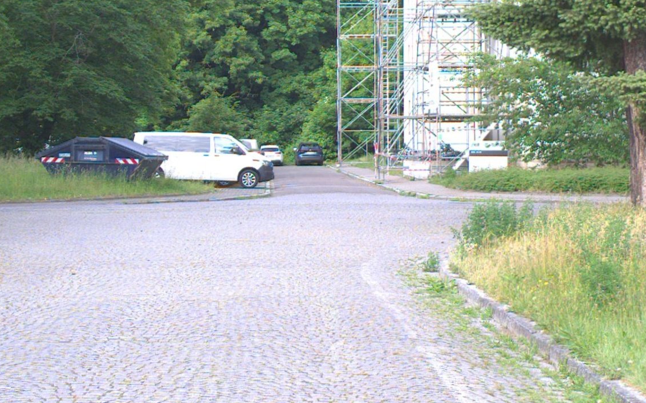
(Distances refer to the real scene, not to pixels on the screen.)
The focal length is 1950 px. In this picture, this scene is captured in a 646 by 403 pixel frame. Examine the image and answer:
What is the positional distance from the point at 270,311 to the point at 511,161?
4613 cm

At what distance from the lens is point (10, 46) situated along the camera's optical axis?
243ft

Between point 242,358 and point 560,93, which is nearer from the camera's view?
point 242,358

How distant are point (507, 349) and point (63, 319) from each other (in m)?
4.08

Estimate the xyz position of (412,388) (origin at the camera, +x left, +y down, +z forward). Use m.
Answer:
(-0.58, 1.20, 12.61)

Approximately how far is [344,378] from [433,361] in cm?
127

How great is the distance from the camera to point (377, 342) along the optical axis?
51.2 feet

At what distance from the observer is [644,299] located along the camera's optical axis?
48.2 feet

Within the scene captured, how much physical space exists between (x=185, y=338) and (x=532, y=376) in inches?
122

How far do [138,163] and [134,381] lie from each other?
43.8 m

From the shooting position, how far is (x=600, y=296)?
49.1 feet

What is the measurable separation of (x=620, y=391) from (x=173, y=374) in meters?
2.91

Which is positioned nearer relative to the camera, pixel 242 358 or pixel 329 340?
pixel 242 358

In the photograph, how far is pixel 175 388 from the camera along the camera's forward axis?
1213 centimetres

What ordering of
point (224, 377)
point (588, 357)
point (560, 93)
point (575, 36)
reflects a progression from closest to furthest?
point (224, 377) → point (588, 357) → point (575, 36) → point (560, 93)

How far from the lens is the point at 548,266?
2001cm

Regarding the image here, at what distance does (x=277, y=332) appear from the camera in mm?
16011

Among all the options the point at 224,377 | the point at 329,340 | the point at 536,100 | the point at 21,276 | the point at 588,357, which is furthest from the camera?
the point at 536,100

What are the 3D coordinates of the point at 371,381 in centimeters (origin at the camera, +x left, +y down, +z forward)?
(-32, 118, 1294)

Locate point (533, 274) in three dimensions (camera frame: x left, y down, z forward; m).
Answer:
(-2.20, 0.75, 20.41)

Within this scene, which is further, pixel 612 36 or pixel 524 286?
pixel 612 36

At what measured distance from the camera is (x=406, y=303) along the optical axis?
63.7 ft

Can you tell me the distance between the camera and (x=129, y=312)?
17.7 meters
